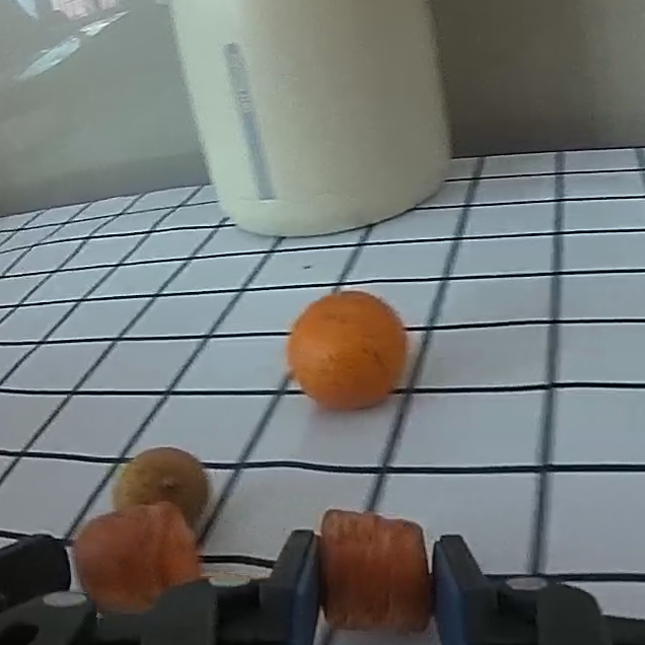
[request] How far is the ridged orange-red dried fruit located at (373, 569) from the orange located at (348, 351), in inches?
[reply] ~4.3 inches
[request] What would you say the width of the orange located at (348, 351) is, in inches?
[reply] Close to 1.5 inches.
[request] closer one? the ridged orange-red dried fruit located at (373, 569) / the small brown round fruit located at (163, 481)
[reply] The ridged orange-red dried fruit.
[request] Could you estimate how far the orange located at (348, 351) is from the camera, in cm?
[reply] Close to 23.3 centimetres.
